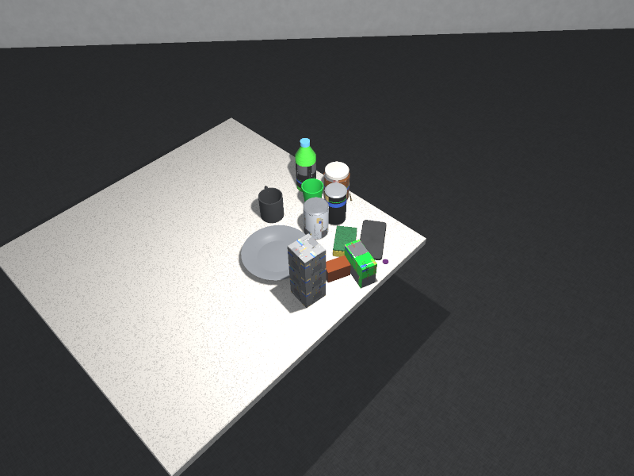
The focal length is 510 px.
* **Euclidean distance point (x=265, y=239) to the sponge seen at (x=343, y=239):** 0.23 m.
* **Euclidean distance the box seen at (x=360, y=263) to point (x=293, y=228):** 0.27 m.
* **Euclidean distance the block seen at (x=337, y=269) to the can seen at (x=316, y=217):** 0.16 m.
